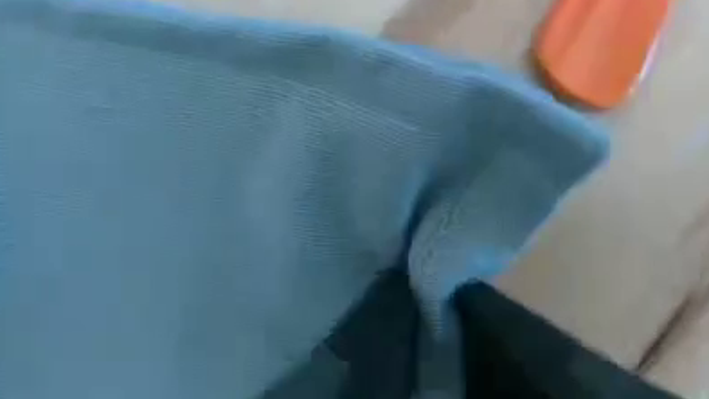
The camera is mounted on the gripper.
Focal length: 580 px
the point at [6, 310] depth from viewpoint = 4.1 inches
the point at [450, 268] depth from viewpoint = 3.9 inches
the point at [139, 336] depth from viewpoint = 4.2 inches
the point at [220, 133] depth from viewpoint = 4.0 inches
